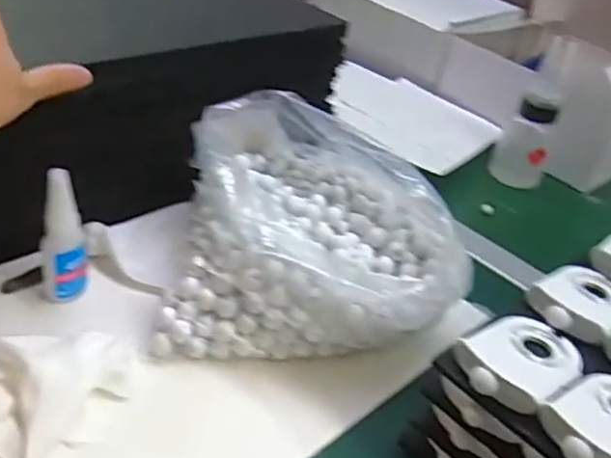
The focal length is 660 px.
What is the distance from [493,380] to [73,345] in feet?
0.898

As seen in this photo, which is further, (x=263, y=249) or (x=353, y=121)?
(x=353, y=121)

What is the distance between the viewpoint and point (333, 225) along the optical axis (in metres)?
0.567

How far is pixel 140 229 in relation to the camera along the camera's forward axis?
60.2 cm

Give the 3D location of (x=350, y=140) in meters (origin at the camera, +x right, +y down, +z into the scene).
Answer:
(0.040, -0.079, 0.584)

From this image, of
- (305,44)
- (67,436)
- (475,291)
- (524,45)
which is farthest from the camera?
(524,45)

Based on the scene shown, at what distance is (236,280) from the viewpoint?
48.3 centimetres

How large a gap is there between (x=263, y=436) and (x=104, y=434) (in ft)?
0.343

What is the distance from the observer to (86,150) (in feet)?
1.819

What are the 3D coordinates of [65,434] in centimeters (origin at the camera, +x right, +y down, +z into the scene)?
(-15.1, 12.9, 41.1)

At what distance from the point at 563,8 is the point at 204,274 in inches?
29.53

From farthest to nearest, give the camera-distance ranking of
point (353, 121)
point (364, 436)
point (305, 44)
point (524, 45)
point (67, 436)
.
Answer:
point (524, 45)
point (353, 121)
point (305, 44)
point (364, 436)
point (67, 436)

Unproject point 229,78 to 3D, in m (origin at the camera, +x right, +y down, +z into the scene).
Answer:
(-0.072, -0.143, 0.627)

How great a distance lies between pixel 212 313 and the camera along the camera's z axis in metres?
0.484

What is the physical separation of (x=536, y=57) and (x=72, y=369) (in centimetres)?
84.5

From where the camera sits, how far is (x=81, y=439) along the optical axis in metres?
0.413

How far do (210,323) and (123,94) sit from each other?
0.217m

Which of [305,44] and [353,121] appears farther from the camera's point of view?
[353,121]

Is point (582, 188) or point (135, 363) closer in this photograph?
point (135, 363)

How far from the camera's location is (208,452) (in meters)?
0.432

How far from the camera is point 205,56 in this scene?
599 millimetres

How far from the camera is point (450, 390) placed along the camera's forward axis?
41.2 cm
